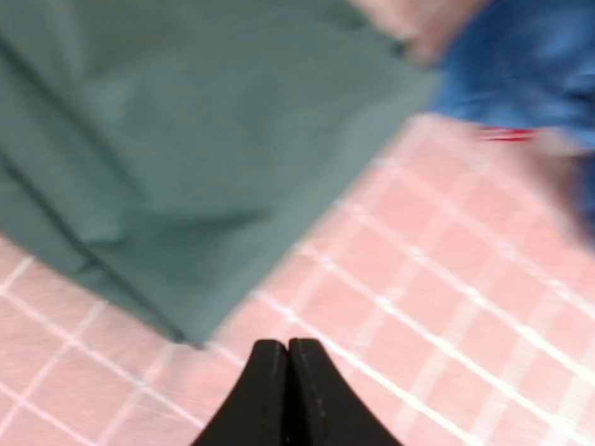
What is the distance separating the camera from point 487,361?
1.206 feet

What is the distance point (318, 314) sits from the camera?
346 millimetres

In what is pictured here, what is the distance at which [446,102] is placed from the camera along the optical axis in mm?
386

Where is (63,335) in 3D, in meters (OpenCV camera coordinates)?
(-0.128, 0.062, 0.309)

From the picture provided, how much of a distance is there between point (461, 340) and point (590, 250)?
118 millimetres

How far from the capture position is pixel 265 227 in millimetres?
299

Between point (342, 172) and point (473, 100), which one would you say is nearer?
point (342, 172)

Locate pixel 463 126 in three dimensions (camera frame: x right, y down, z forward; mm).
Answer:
(113, -66, 400)

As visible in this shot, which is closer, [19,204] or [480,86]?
[19,204]

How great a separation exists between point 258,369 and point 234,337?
236 millimetres

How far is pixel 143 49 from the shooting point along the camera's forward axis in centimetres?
30.4

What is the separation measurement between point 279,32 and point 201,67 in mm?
56

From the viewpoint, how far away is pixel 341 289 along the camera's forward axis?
35.4 cm

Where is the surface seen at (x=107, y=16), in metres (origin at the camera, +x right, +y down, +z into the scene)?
(-0.104, -0.113, 0.312)

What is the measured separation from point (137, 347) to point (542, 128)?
0.294m

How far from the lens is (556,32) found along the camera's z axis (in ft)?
1.064

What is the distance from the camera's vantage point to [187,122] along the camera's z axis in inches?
11.68

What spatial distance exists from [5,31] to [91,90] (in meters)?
0.052

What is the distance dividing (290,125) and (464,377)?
190mm

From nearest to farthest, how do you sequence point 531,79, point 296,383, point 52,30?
1. point 296,383
2. point 52,30
3. point 531,79

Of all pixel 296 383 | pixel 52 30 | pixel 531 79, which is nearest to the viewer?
pixel 296 383

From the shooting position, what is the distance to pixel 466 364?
1.193 feet
